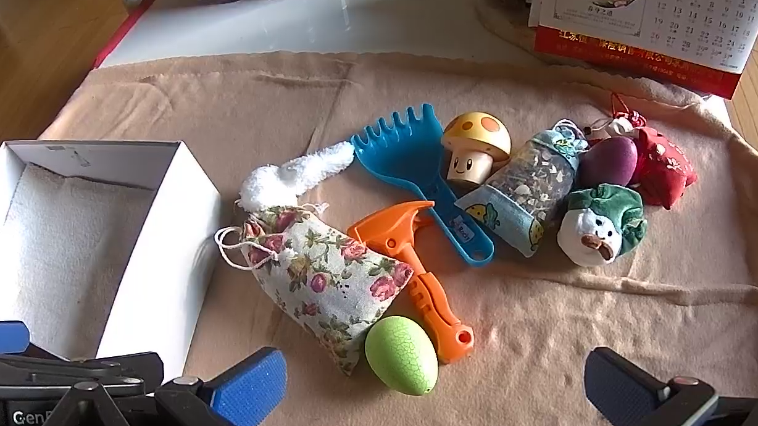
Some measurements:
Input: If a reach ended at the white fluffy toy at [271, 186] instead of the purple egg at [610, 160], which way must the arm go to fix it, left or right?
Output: right
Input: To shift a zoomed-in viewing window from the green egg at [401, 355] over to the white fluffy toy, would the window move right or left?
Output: left
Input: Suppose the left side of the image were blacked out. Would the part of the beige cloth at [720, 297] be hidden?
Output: no
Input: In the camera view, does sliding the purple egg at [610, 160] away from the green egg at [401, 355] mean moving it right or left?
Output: right
